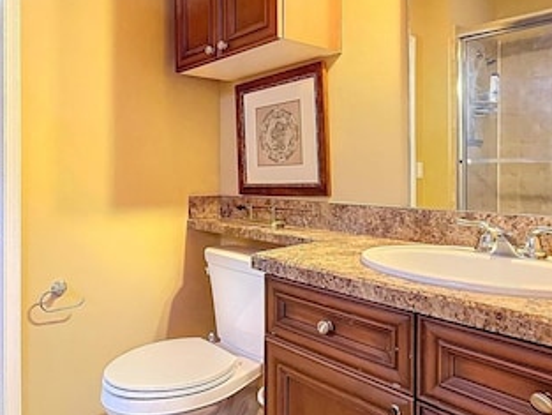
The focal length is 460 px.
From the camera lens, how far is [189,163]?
210 cm

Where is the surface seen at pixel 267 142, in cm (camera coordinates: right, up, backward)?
(-5, 29, -197)

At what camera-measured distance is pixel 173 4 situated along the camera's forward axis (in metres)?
1.92

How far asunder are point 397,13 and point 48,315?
5.41 feet

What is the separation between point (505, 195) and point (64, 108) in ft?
4.87

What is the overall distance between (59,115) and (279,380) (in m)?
1.19

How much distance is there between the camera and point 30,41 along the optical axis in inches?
59.3

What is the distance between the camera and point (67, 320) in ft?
5.68

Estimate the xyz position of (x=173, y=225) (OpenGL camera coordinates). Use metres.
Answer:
(-0.47, -0.07, -2.05)

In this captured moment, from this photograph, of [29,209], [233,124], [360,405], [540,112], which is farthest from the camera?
[233,124]

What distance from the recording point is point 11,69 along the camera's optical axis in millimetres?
1450

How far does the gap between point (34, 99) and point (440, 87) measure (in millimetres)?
1384

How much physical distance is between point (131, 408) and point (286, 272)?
2.21 ft

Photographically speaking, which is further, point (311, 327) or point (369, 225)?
point (369, 225)

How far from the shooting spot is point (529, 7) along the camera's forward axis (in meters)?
1.33

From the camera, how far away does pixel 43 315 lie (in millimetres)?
1656

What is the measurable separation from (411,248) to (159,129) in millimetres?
1137

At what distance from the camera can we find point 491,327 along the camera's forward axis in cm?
88

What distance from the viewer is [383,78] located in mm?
1650

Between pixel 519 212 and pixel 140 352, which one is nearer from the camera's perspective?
pixel 519 212

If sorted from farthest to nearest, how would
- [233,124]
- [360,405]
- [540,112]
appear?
[233,124] > [540,112] > [360,405]

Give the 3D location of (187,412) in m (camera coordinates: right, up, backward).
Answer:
(-0.28, -0.61, -1.45)
